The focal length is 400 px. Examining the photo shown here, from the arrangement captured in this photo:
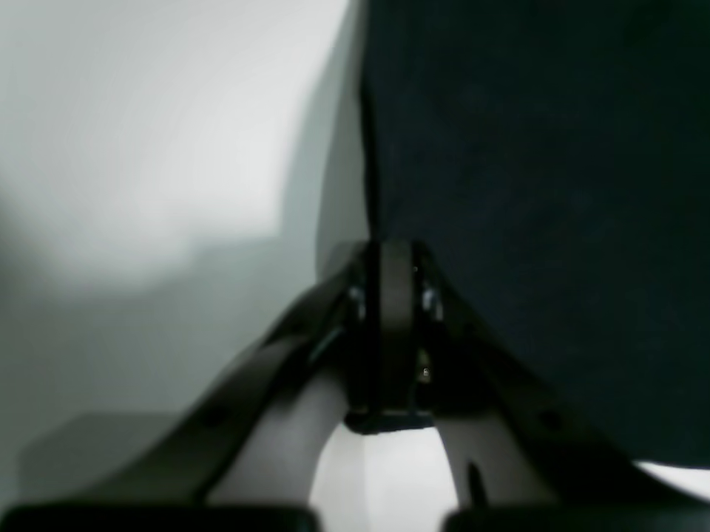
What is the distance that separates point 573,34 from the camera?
150mm

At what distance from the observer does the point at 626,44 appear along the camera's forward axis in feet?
0.49

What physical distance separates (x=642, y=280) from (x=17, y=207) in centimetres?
22.3

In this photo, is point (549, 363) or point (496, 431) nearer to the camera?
point (496, 431)

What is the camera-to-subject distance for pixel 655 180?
0.15 m

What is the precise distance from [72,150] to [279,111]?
73mm

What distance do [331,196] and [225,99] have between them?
0.05m

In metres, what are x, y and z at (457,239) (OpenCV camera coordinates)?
(0.036, -0.009, 0.138)

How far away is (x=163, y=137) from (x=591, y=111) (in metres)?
0.16

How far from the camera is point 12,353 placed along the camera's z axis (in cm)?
13.5

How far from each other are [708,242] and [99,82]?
0.777 ft

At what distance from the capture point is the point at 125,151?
14.6 cm

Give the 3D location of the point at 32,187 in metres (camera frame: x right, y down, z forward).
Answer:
(-0.110, -0.027, 0.145)

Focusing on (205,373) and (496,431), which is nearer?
(496,431)

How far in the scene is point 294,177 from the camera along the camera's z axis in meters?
0.14

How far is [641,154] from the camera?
0.15m

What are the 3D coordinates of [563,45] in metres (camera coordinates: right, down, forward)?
(0.081, -0.085, 0.149)

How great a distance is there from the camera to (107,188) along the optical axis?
14.4cm

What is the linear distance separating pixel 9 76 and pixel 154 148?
0.06 metres

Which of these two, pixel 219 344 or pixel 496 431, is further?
pixel 219 344

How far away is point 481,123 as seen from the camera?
5.64 inches
